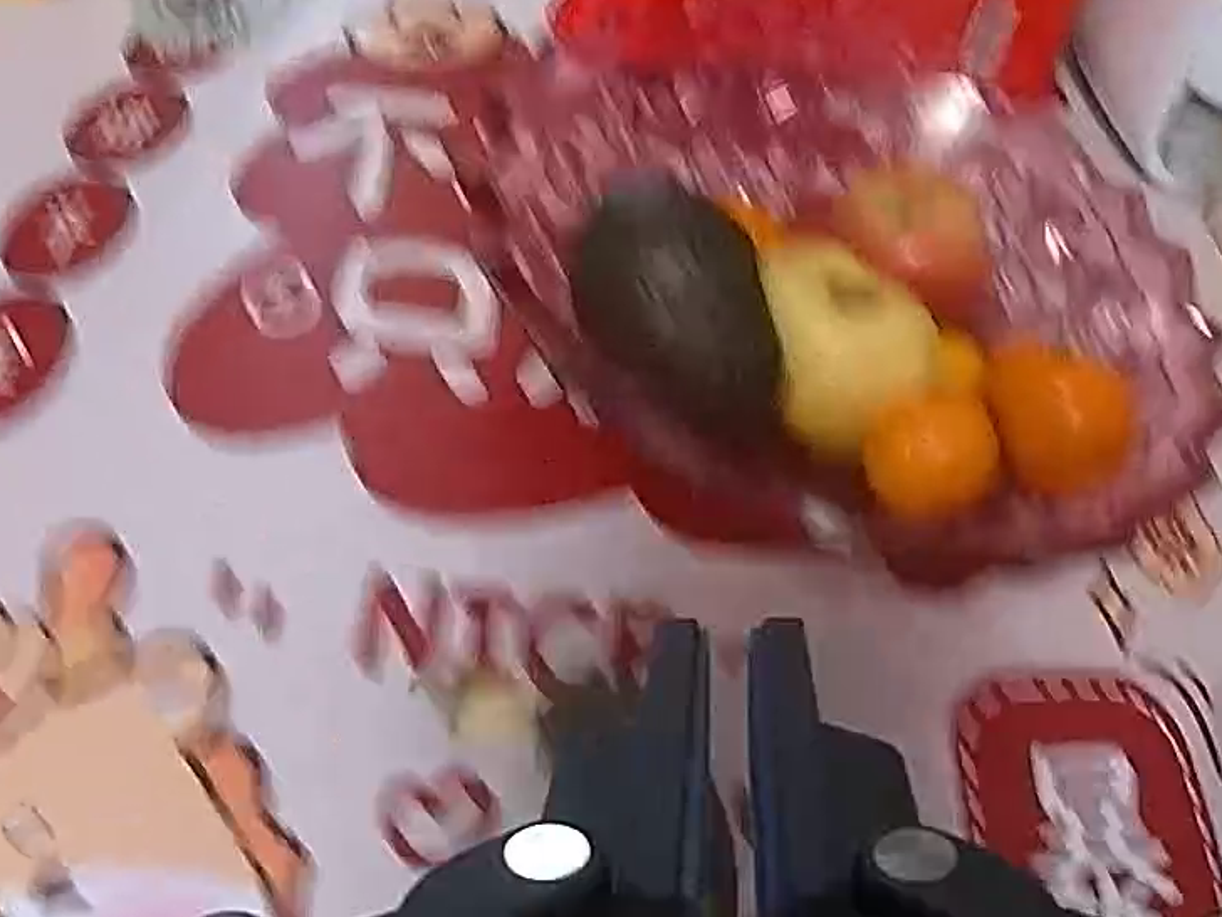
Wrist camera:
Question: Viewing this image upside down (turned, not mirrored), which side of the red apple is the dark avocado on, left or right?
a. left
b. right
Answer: b

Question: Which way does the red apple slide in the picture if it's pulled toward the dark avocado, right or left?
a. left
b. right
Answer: a

